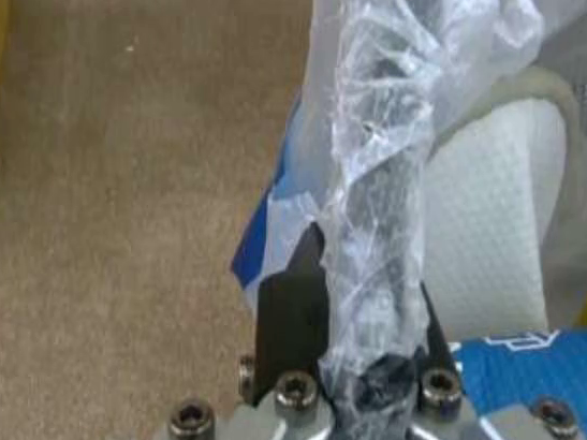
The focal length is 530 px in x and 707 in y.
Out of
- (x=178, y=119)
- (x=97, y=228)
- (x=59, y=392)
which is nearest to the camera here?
(x=59, y=392)

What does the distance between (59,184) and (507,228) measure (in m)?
0.536

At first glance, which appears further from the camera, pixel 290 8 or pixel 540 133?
pixel 290 8

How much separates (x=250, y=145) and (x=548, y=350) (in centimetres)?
52.7

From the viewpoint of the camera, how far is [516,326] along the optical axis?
6.93 inches

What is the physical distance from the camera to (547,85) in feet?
0.582

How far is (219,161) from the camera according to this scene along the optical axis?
2.094 ft

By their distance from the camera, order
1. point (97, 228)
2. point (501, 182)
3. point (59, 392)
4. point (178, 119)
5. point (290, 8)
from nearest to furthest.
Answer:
point (501, 182)
point (59, 392)
point (97, 228)
point (178, 119)
point (290, 8)

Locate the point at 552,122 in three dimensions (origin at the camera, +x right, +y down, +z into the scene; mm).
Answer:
(87, -24, 180)

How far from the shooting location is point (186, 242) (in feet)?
1.865

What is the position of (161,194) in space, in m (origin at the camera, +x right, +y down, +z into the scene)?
(-0.149, -0.021, 0.601)

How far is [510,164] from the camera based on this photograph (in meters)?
0.166

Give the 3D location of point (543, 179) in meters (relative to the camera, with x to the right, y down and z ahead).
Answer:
(0.087, -0.010, 0.184)

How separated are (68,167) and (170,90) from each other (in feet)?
0.517

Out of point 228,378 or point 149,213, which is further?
point 149,213

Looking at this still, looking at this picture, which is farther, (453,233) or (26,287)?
(26,287)

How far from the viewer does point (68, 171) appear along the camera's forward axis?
0.602 metres

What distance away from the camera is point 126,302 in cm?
52.1

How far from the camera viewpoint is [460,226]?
170mm

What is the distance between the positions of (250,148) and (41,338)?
290mm

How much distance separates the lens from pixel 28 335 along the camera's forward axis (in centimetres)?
48.8

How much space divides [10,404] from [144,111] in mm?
320

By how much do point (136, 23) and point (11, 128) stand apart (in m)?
0.220
